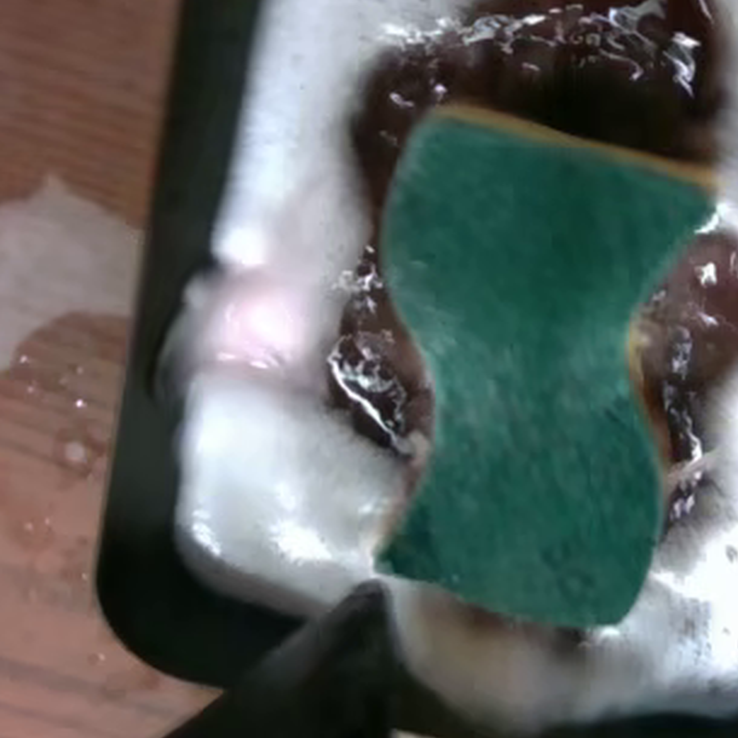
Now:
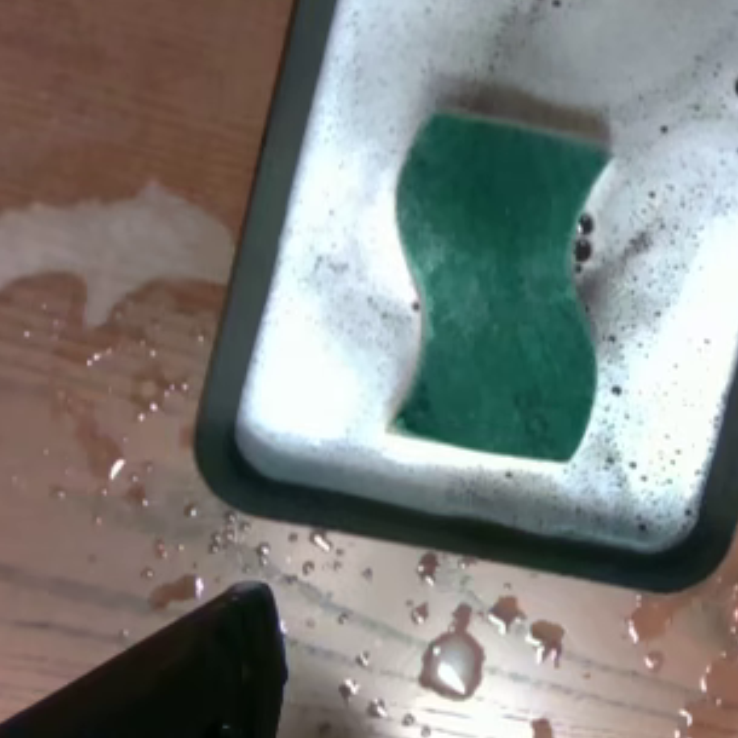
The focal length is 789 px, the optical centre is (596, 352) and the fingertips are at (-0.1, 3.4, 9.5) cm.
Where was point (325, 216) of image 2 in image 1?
[274, 255]
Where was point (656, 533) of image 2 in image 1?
[732, 697]
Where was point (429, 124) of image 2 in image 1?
[429, 137]
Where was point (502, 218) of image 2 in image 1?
[534, 299]
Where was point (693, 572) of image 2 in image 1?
out of view
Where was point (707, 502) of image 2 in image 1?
out of view
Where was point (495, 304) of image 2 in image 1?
[519, 424]
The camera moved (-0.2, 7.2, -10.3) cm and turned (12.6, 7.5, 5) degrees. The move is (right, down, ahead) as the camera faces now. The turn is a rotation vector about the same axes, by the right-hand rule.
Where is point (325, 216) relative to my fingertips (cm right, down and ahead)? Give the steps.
In image 1: (274, 255)
Lens distortion: small
Without the rotation = (274, 255) rotated by (-12.6, -7.5, -5) degrees = (145, 464)
Disparity in y = 464 − 216 = 248 px
Pixels from centre = 464 − 352 = 112 px
Depth = (focal length × move down − pixels from centre × move ahead) / disparity = (789 × 7.2 − 112 × (-10.3)) / 248 = (5680.8 − (-1153.6)) / 248 = 6834.4 / 248 = 27.6 cm
Right of the camera = (x − centre x) × depth / focal length = (325 − 596) × 27.6 / 789 = -9.5 cm
Down from the camera = (y − centre y) × depth / focal length = (216 − 352) × 27.6 / 789 = -4.8 cm
From the fingertips = (right, down, depth) − fingertips = (-9.5, -4.8, 27.6) − (-0.1, 3.4, 9.5) = (-9.4, -8.2, 18.1) cm
Is that point where the fingertips would close? no
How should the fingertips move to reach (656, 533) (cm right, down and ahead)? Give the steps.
In image 1: (732, 697)
Lens distortion: small
Without the rotation = (732, 697) rotated by (-12.6, -7.5, -5) degrees = (679, 910)
Disparity in y = 910 − 533 = 377 px
Pixels from centre = 910 − 352 = 558 px
Depth = (focal length × move down − pixels from centre × move ahead) / disparity = (789 × 7.2 − 558 × (-10.3)) / 377 = (5680.8 − (-5747.4)) / 377 = 11428.2 / 377 = 30.3 cm
Right of the camera = (x − centre x) × depth / focal length = (656 − 596) × 30.3 / 789 = 2.3 cm
Down from the camera = (y − centre y) × depth / focal length = (533 − 352) × 30.3 / 789 = 7.0 cm
From the fingertips = (right, down, depth) − fingertips = (2.3, 7.0, 30.3) − (-0.1, 3.4, 9.5) = (2.4, 3.6, 20.8) cm
Is that point where the fingertips would close? no
